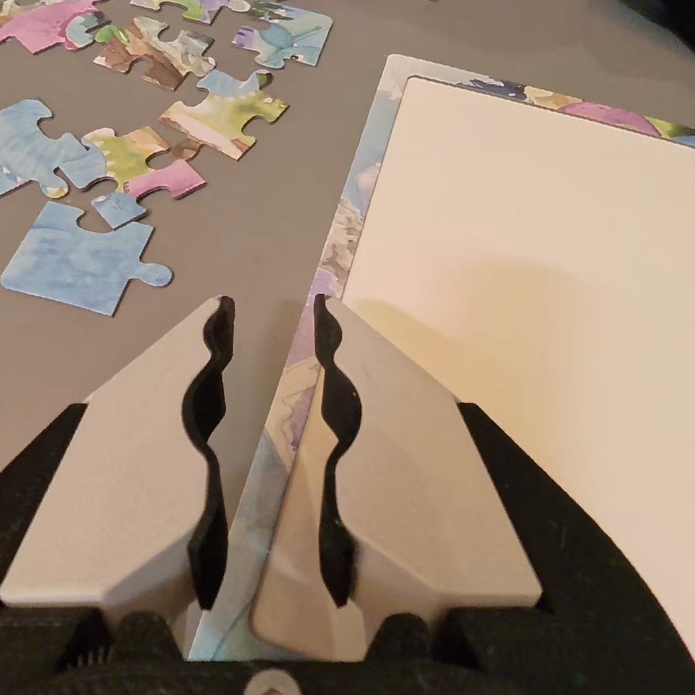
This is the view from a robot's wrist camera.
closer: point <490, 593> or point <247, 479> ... point <490, 593>
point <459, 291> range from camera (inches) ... 8
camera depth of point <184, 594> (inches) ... 3
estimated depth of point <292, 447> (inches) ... 7
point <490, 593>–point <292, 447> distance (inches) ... 4
